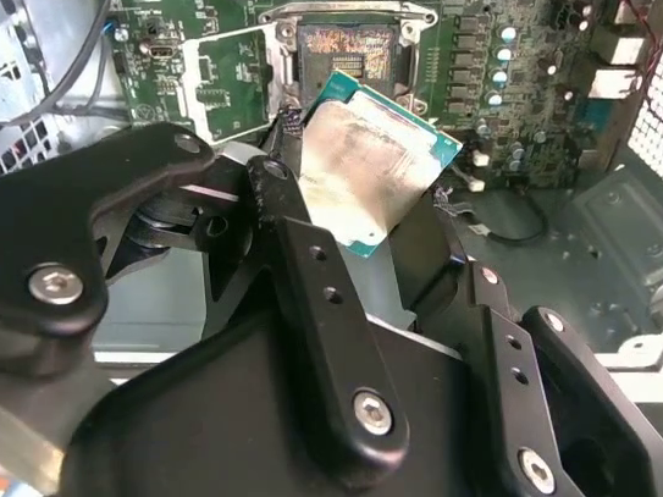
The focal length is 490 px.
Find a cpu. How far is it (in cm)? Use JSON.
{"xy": [369, 164], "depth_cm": 14.4}
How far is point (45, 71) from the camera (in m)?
0.31
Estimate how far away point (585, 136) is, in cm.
31.2
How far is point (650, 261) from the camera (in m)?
0.23
